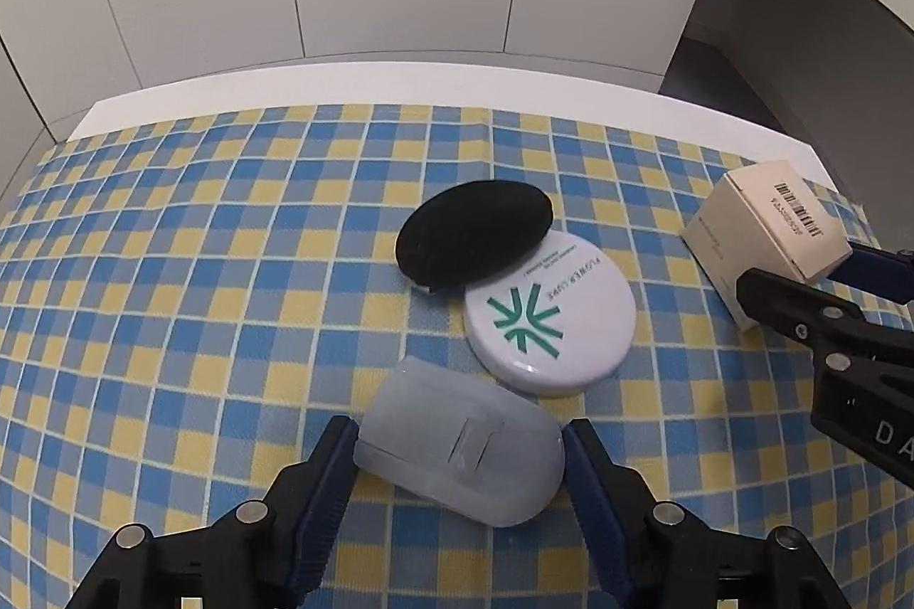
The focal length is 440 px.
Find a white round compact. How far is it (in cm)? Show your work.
Location: (549, 326)
Edge pixels: (516, 266), (594, 380)
Size in pixels = sqrt((594 - 516)^2 + (380 - 266)^2) = 138 px
Real size: about 4.1 cm
Depth = focal length * real size / size in pixels = 440 * 4.1 / 138 = 13.1 cm
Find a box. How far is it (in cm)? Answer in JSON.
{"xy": [762, 217], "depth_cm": 12.1}
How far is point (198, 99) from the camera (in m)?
0.197
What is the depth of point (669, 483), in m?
0.121
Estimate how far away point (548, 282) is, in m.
0.131
